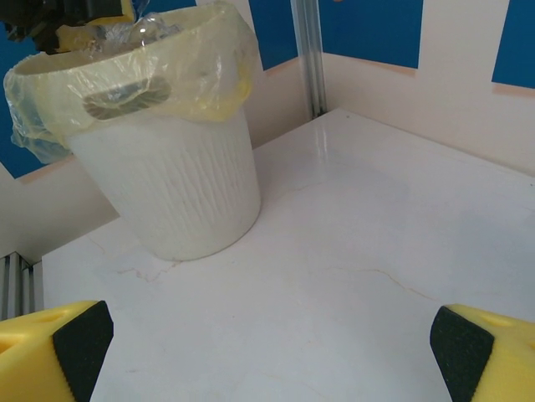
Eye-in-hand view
- how far is the hand from the bin seen at (171, 176) at the finger tips
1. 20.9 inches
2. 4.3 inches
3. 7.3 inches
4. 12.3 inches
- 4
